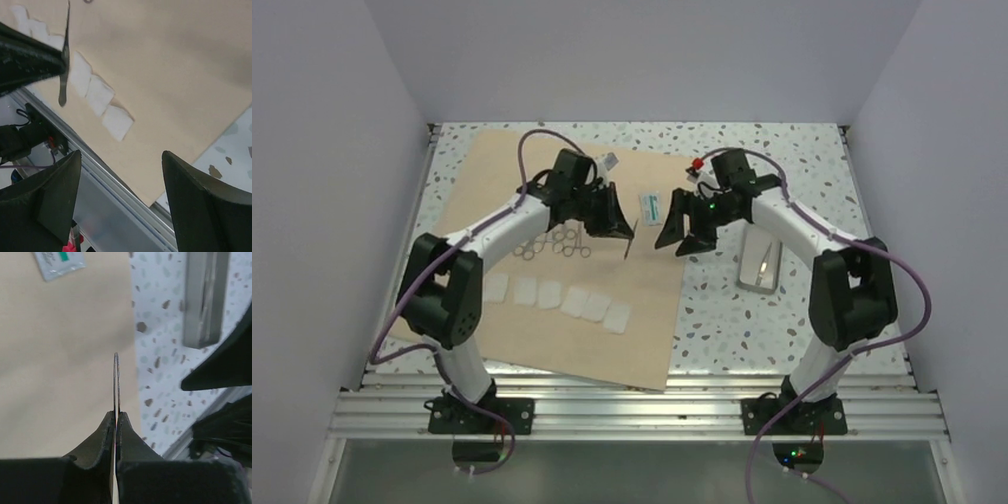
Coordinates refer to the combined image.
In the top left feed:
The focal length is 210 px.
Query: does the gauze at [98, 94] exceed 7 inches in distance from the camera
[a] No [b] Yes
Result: [b]
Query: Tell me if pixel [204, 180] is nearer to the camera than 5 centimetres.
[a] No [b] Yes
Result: [a]
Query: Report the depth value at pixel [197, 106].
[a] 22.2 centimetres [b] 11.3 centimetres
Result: [a]
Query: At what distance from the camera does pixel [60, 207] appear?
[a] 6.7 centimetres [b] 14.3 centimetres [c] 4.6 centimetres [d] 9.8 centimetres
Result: [d]
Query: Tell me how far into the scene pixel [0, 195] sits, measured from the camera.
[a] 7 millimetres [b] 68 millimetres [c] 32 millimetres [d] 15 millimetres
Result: [b]
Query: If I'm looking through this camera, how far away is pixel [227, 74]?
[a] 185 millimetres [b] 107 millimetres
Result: [a]
